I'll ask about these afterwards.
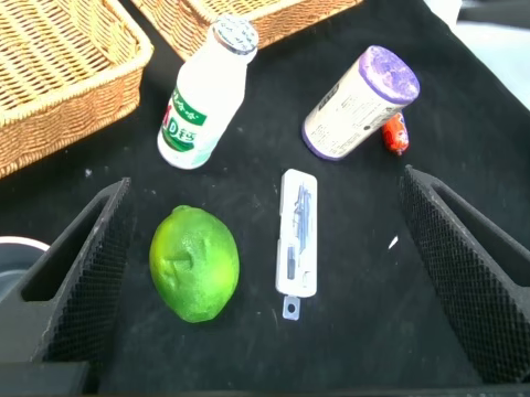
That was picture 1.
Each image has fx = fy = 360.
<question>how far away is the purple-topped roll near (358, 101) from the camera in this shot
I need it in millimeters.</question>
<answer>approx. 343 mm</answer>
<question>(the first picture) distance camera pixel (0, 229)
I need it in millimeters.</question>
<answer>approx. 243 mm</answer>
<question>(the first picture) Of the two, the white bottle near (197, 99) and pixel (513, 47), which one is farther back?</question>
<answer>pixel (513, 47)</answer>
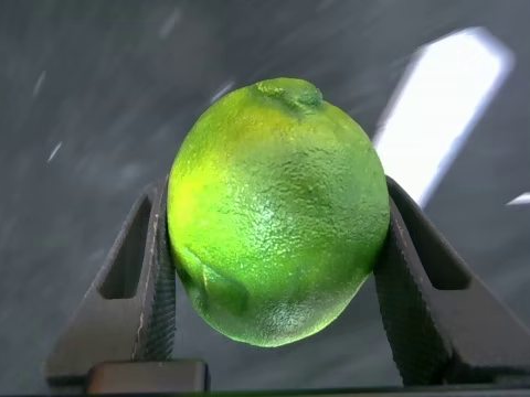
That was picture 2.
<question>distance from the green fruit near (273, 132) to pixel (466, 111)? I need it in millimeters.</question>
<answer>approx. 191 mm</answer>
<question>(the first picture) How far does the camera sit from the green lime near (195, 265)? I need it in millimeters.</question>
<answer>approx. 238 mm</answer>
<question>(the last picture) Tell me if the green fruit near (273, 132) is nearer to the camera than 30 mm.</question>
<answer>no</answer>
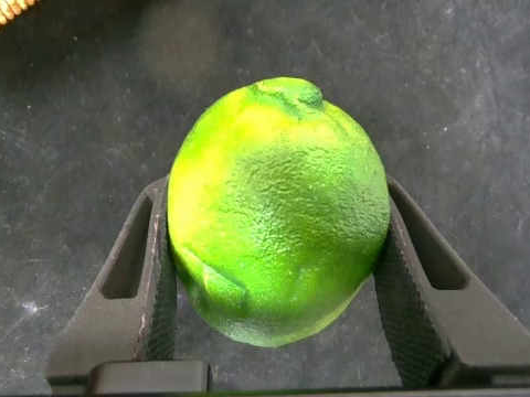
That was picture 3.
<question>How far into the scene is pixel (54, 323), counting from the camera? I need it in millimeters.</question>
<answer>approx. 119 mm</answer>
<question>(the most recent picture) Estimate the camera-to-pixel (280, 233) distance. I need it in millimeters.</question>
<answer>approx. 74 mm</answer>
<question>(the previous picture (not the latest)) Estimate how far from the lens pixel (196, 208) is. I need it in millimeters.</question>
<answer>approx. 77 mm</answer>
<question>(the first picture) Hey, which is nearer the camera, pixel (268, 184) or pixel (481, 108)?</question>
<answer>pixel (268, 184)</answer>
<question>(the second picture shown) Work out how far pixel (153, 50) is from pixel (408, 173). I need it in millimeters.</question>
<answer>approx. 159 mm</answer>
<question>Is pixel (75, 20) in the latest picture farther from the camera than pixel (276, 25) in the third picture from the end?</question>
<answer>no</answer>
